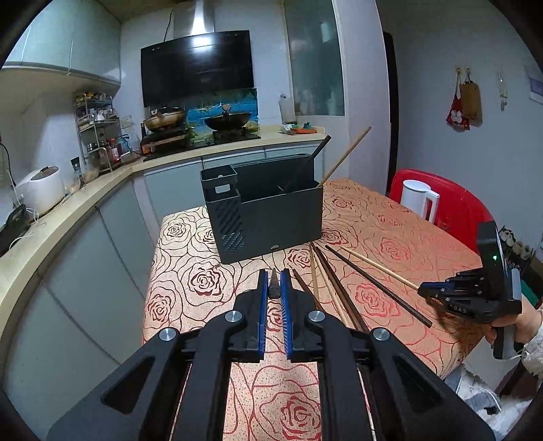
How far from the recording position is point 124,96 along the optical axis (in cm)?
112.7

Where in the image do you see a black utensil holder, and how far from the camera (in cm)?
(265, 210), 35.2 cm

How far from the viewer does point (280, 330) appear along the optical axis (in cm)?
24.9

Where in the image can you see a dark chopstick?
(274, 288)

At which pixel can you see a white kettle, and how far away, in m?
(419, 200), 0.699 m

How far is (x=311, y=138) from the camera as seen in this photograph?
119.1 cm

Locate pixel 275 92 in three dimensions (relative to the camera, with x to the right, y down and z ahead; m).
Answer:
(0.033, -1.093, 1.475)

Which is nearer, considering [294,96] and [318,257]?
[318,257]

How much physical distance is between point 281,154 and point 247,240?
37.23 inches

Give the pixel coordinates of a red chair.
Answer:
(455, 204)

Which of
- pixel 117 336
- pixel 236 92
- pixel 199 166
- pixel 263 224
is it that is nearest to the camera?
pixel 263 224

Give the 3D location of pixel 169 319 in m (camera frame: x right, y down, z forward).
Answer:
(-0.155, 0.143, 0.270)

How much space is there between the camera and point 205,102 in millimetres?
1382

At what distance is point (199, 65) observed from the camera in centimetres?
112.9

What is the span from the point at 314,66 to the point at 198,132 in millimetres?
1010

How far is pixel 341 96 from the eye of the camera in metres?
0.91

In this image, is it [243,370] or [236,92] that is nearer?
[243,370]

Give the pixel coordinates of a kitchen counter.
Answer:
[68,210]

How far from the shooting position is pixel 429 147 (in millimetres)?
1587

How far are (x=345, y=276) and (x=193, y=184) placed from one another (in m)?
1.05

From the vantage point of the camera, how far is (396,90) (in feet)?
5.44

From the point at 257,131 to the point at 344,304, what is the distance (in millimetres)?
1540
